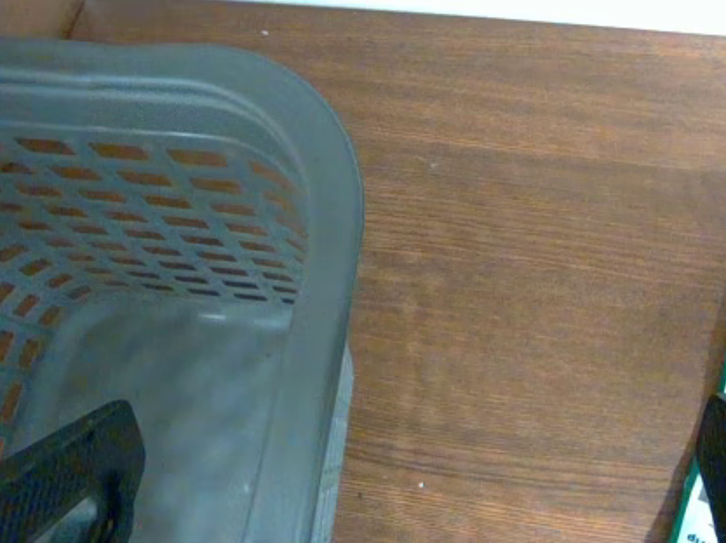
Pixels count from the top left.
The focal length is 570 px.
The approach-axis offset between the TCP and the grey plastic basket at 63,300 is 29.7 cm.
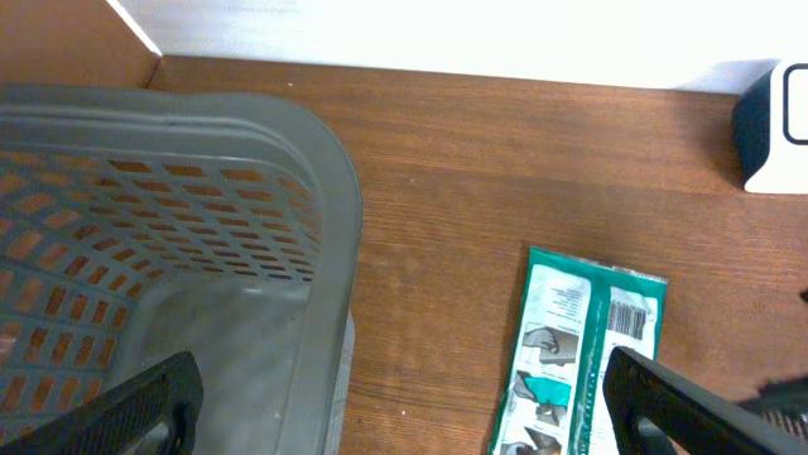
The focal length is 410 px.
The approach-axis offset between the TCP and the grey plastic basket at 181,216 is 21.8 cm.
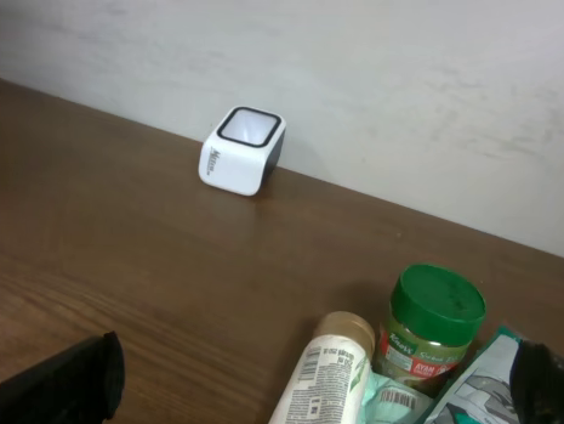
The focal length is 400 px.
The approach-axis offset between the TCP and the green-lidded jar at 431,323 is 14.2 cm.
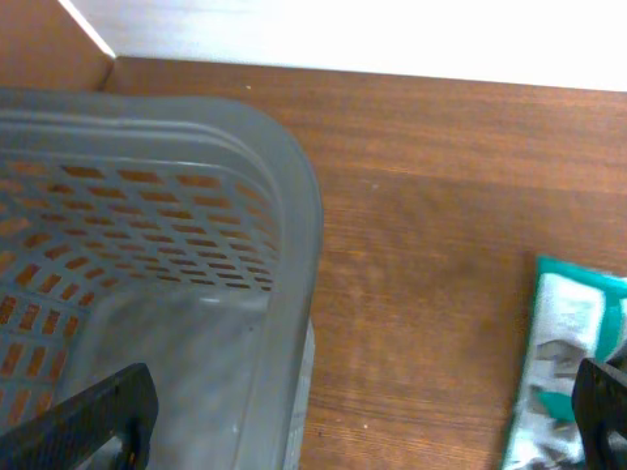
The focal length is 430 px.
The approach-axis offset between the TCP and the green packet at 596,307 is 27.1 cm.
